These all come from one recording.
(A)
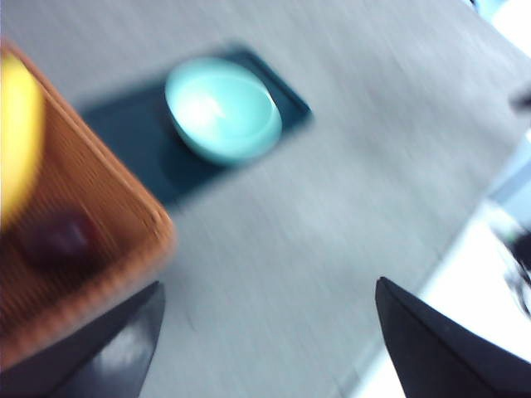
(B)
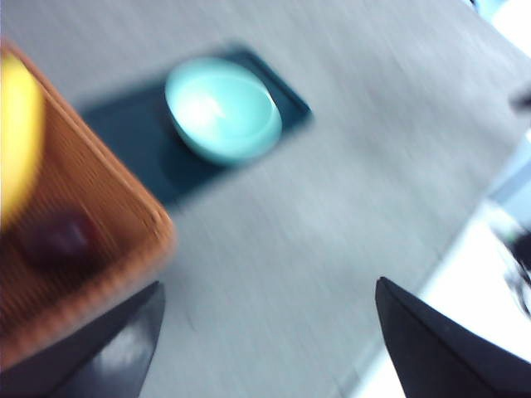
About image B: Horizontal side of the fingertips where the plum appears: left
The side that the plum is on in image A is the left.
